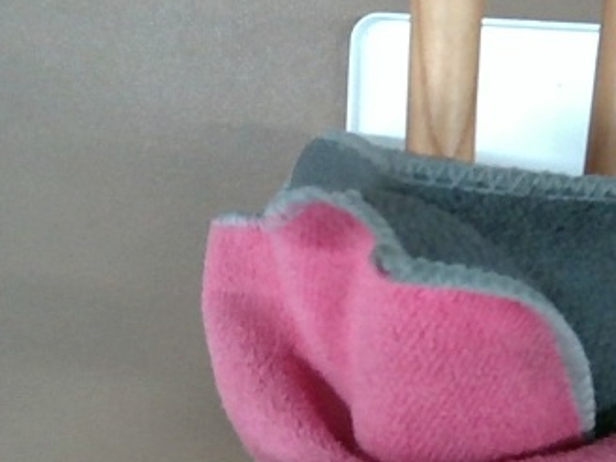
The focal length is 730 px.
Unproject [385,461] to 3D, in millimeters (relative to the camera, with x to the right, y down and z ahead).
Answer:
(17, 49, 153)

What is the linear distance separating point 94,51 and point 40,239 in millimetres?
78

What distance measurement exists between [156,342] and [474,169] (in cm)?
19.6

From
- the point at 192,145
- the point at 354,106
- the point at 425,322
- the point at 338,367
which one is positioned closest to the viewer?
the point at 425,322

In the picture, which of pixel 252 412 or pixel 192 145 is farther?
pixel 192 145

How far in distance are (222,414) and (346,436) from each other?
0.155 metres

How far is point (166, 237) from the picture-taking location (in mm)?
298

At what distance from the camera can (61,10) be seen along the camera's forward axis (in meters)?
0.292

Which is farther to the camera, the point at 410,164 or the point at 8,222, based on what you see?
the point at 8,222

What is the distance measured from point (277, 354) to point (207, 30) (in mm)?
153

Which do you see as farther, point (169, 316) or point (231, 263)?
point (169, 316)

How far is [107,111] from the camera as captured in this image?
294 mm

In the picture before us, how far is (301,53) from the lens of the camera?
277 mm

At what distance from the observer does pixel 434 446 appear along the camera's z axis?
0.149 m

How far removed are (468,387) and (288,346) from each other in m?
0.047

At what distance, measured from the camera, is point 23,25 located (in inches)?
11.62

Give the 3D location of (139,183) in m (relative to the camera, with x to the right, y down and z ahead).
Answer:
(-0.064, -0.018, 0.297)

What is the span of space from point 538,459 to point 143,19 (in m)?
0.216

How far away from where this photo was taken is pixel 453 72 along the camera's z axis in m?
0.148

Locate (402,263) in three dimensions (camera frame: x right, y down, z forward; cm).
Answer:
(1.7, 0.6, 13.1)

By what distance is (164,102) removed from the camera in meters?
0.290

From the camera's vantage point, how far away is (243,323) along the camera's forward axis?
0.178 m

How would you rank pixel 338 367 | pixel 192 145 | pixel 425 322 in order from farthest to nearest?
1. pixel 192 145
2. pixel 338 367
3. pixel 425 322
